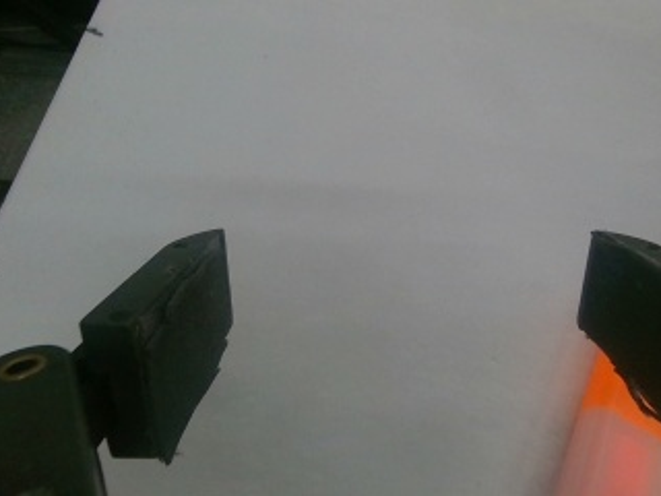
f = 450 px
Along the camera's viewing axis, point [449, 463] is 4.8 inches out.
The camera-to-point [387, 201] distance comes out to 6.8 inches.
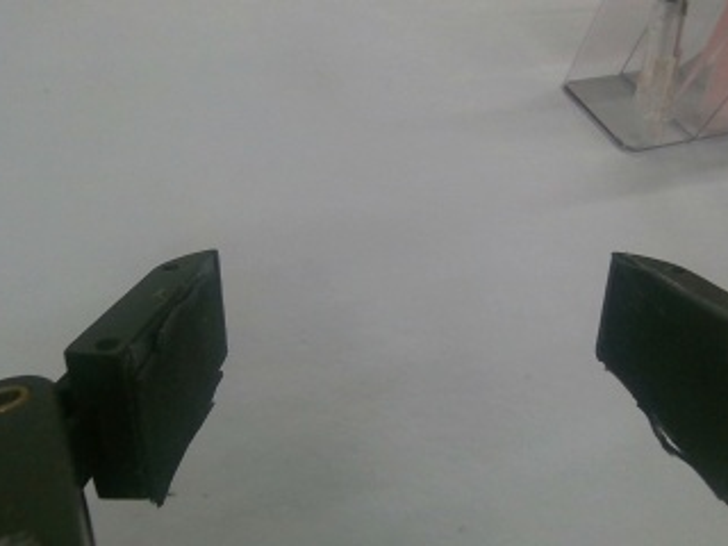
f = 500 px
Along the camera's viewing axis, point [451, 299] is 6.9 inches out.
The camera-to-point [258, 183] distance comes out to 7.8 inches.
